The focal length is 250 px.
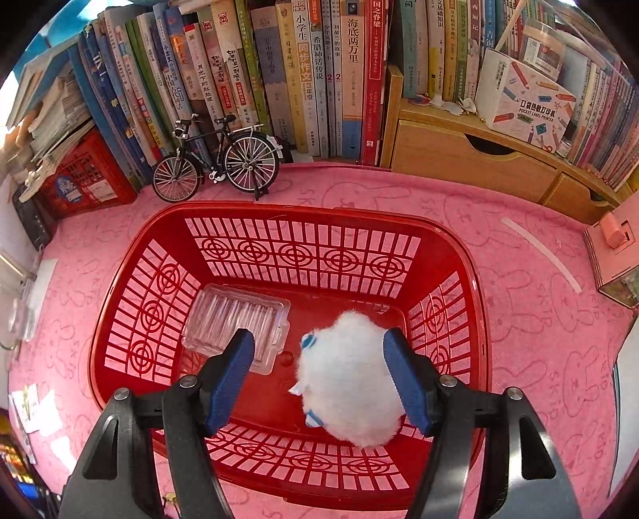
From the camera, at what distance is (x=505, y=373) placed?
0.509ft

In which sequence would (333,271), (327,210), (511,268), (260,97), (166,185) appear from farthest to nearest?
(166,185) > (260,97) > (511,268) > (333,271) > (327,210)

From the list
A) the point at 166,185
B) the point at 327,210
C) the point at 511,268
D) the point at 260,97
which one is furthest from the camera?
the point at 166,185

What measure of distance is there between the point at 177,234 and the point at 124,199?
244 millimetres

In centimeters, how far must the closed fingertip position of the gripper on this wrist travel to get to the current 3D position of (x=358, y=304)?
7.3

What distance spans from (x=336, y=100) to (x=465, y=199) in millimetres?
190

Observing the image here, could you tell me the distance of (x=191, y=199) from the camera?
27.4cm

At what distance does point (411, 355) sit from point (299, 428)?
0.111m

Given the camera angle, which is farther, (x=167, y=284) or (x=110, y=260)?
(x=110, y=260)

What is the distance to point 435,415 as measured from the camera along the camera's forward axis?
0.206 feet

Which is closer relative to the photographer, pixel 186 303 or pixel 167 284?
pixel 167 284

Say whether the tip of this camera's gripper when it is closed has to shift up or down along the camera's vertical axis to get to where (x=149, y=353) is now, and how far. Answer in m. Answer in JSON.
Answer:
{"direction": "down", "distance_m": 0.026}

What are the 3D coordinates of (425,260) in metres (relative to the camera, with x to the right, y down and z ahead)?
(0.067, -0.005, 0.145)

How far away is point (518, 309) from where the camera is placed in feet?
0.595

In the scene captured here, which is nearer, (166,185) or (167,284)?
(167,284)

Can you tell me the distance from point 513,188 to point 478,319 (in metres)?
0.250

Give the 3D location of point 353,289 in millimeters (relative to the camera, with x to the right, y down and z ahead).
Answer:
(27, 16, 193)

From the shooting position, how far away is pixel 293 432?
148 mm

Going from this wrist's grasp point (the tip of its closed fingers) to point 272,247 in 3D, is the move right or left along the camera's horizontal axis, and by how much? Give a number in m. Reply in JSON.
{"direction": "left", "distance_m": 0.034}

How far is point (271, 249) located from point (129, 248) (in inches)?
4.11

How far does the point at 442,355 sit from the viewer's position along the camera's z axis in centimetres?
12.8

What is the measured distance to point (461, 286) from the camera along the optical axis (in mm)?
118

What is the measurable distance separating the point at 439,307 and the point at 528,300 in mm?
148

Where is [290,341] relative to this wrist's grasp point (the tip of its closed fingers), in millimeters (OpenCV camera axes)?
(-23, 18, 52)

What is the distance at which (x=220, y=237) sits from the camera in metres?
0.168

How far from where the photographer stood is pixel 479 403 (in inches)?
2.53

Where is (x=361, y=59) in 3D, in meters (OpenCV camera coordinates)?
(0.042, -0.208, 0.175)
